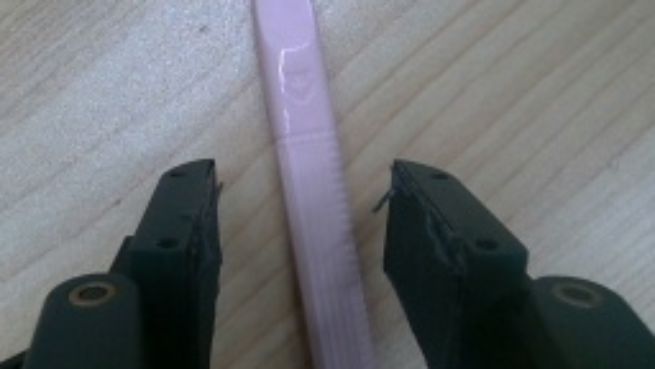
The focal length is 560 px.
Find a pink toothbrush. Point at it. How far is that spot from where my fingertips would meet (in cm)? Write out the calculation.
Where the fingertips would meet: pixel (318, 225), depth: about 11.2 cm
Pink toothbrush: pixel (292, 67), depth: about 11.0 cm
Ahead = object depth - fingertip depth = 11.0 - 11.2 = -0.2 cm
Right of the fingertips: about -0.5 cm
Down from the fingertips: about -3.1 cm
Total distance = sqrt(ahead^2 + right^2 + down^2) = sqrt((-0.2)^2 + (-0.5)^2 + (-3.1)^2) = 3.1 cm
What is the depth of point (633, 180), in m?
0.122
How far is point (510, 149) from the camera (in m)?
0.120
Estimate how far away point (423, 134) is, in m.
0.119
